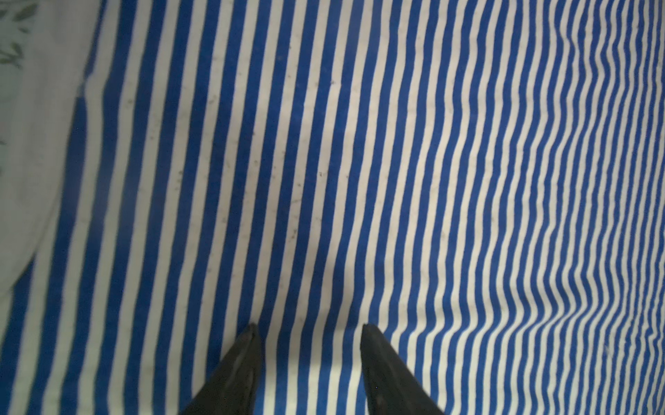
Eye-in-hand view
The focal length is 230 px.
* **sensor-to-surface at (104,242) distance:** 0.083 meters
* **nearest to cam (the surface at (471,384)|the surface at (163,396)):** The surface at (163,396)
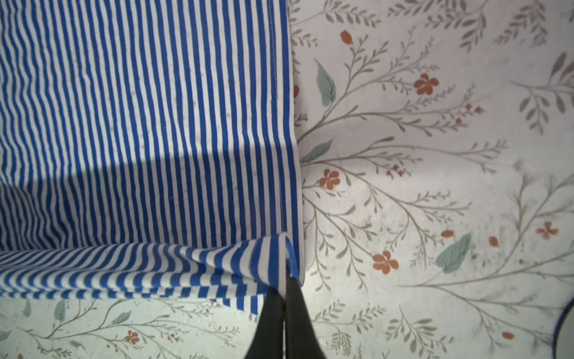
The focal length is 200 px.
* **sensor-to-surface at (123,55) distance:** 0.170 meters
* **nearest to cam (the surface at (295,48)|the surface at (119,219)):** The surface at (295,48)
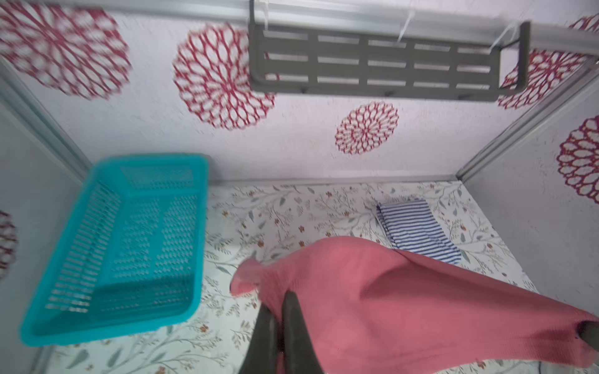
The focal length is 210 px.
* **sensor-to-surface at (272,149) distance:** 0.575 meters
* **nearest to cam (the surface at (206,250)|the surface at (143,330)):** The surface at (143,330)
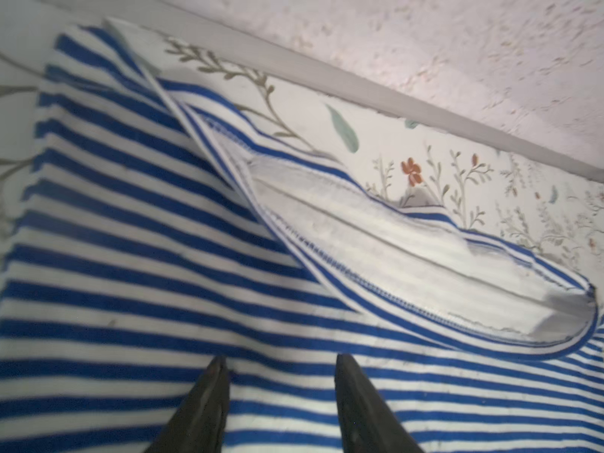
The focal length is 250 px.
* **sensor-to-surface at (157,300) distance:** 0.090 meters
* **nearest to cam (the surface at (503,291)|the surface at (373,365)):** The surface at (373,365)
